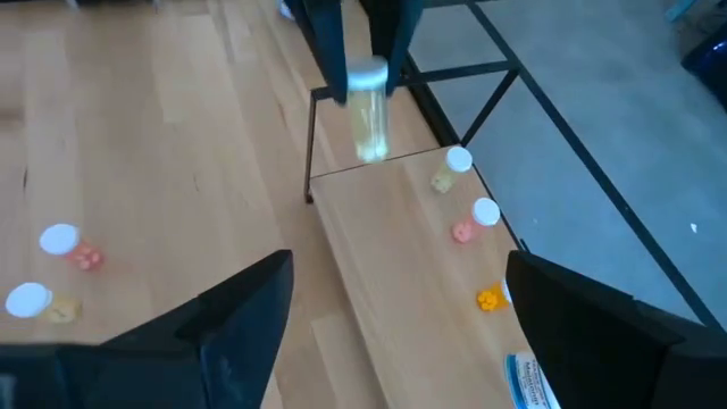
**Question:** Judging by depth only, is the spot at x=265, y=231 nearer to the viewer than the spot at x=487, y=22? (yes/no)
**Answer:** yes

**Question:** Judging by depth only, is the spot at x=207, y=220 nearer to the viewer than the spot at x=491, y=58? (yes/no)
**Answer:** yes

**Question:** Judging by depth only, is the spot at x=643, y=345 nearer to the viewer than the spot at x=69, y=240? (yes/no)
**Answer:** yes

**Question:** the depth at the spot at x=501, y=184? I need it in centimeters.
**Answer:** approximately 147.2 cm

